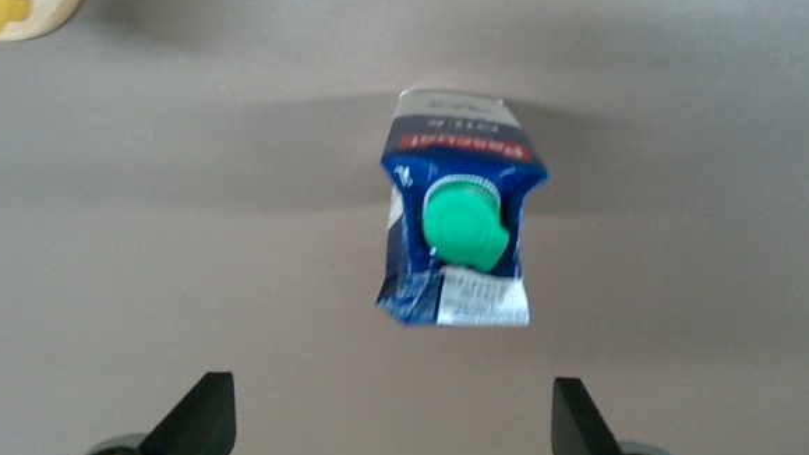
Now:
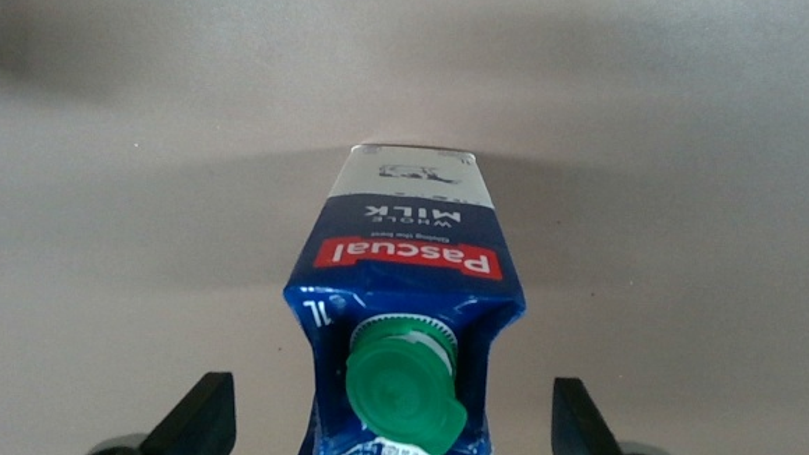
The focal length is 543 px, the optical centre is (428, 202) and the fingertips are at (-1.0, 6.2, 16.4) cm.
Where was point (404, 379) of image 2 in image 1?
[464, 217]
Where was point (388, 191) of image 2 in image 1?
[441, 114]
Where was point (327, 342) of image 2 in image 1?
[409, 199]
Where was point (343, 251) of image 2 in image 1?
[418, 140]
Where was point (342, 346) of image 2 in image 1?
[420, 201]
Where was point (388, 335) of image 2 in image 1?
[453, 190]
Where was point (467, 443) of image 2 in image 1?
[506, 267]
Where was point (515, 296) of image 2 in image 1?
[540, 170]
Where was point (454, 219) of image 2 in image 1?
[493, 130]
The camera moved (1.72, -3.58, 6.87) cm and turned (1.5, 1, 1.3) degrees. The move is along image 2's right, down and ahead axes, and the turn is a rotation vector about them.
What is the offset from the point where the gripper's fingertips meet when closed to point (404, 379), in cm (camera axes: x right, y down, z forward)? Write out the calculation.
Same point in image 1: (464, 217)
Lens distortion: small
Without the rotation = (464, 217) rotated by (-1.5, -1, -1.3) degrees = (455, 231)
Shift in y = 231 - 379 = -148 px
Pixels from centre = 231 - 202 = 29 px
Depth = (focal length × move down - pixels from centre × move ahead) / shift = (543 × (-3.58) - 29 × 6.87) / (-148) = (-1943.94 - 199.23) / (-148) = -2143.17 / (-148) = 14.5 cm
Right of the camera = (x - centre x) × depth / focal length = (404 - 428) × 14.5 / 543 = -0.6 cm
Down from the camera = (y - centre y) × depth / focal length = (379 - 202) × 14.5 / 543 = 4.7 cm
Offset = (right, down, depth) - fingertips = (-0.6, 4.7, 14.5) - (-1.0, 6.2, 16.4) = (0.4, -1.5, -1.9) cm
Between the fingers? maybe
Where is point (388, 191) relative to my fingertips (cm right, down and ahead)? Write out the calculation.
Same point in image 1: (441, 114)
Lens distortion: small
Without the rotation = (441, 114) rotated by (-1.5, -1, -1.3) degrees = (430, 128)
Shift in y = 128 - 191 = -63 px
Pixels from centre = 128 - 202 = -74 px
Depth = (focal length × move down - pixels from centre × move ahead) / shift = (543 × (-3.58) - (-74) × 6.87) / (-63) = (-1943.94 - (-508.38)) / (-63) = -1435.56 / (-63) = 22.8 cm
Right of the camera = (x - centre x) × depth / focal length = (388 - 428) × 22.8 / 543 = -1.7 cm
Down from the camera = (y - centre y) × depth / focal length = (191 - 202) × 22.8 / 543 = -0.5 cm
Offset = (right, down, depth) - fingertips = (-1.7, -0.5, 22.8) - (-1.0, 6.2, 16.4) = (-0.7, -6.7, 6.4) cm
Between the fingers? no
